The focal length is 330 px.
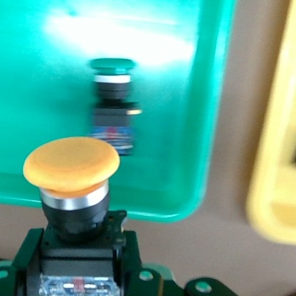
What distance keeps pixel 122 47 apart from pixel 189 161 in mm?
114

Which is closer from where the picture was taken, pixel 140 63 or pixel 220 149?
pixel 140 63

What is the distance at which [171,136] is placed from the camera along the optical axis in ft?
0.98

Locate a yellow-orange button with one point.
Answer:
[70,165]

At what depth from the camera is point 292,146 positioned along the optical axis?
12.28 inches

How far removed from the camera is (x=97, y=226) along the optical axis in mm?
141

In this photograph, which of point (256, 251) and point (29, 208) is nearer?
point (29, 208)

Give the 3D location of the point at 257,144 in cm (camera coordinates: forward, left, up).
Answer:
(30.9, -9.7, 0.4)

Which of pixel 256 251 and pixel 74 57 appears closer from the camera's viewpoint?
pixel 74 57

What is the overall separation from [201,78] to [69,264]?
0.19m

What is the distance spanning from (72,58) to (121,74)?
0.169 ft

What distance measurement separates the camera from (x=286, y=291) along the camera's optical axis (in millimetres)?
351

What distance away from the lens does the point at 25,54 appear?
27.0 centimetres

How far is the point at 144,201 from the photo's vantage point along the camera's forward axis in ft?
0.98

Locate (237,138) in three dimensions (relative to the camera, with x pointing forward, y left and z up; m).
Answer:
(0.306, -0.078, 0.009)

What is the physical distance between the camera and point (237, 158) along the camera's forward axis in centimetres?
31.1

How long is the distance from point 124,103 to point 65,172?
15.1 cm

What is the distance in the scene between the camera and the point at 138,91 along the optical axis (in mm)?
287
